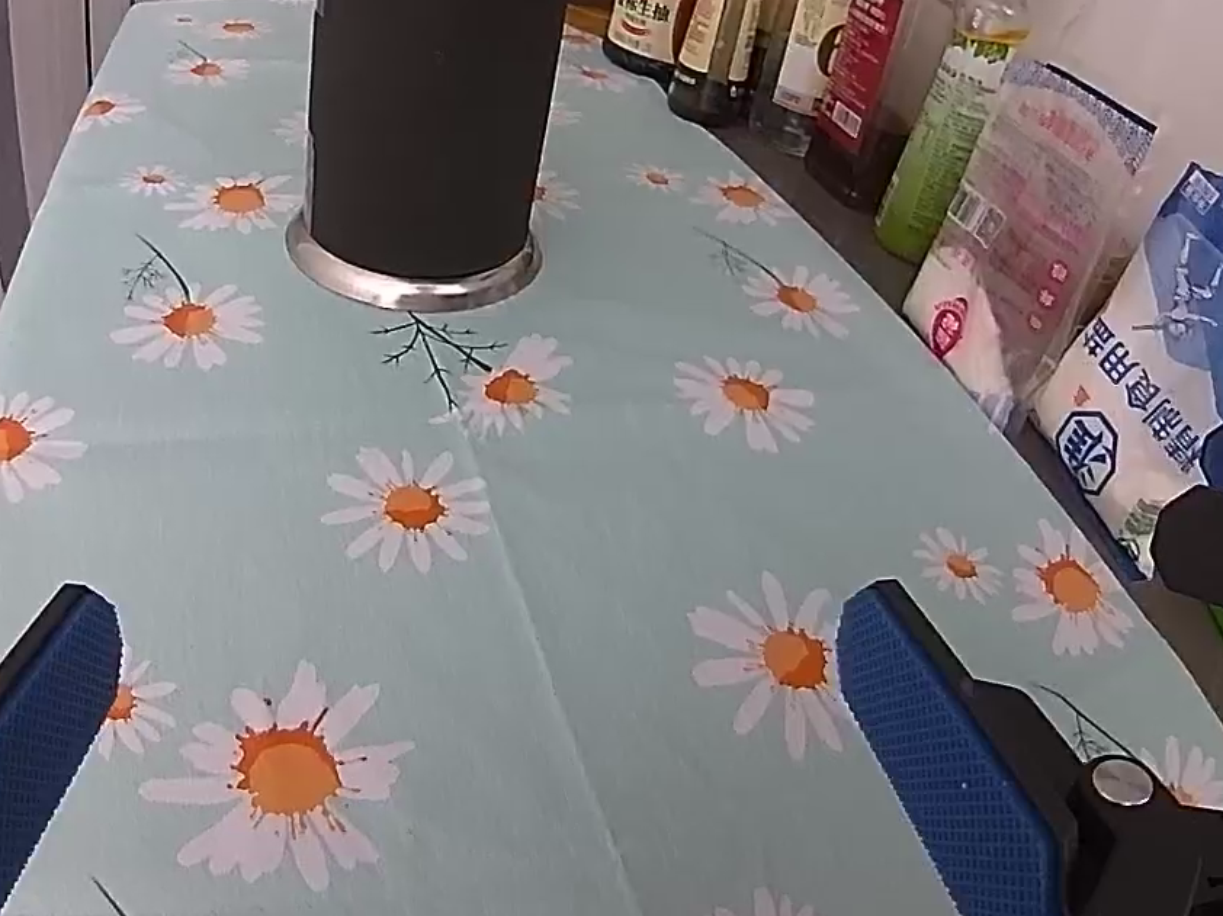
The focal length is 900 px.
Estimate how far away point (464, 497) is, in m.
0.300
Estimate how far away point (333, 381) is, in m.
0.341
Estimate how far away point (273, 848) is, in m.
0.190
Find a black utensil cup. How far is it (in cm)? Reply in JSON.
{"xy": [436, 37], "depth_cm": 32.6}
